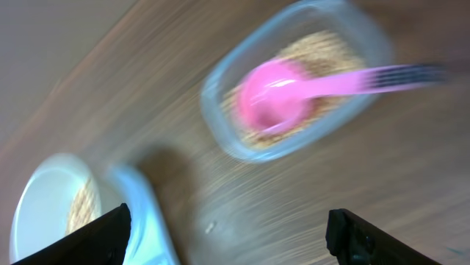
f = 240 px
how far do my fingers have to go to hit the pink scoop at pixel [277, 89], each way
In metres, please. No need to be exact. right 0.04 meters, up 0.01 meters, forward 0.16 meters
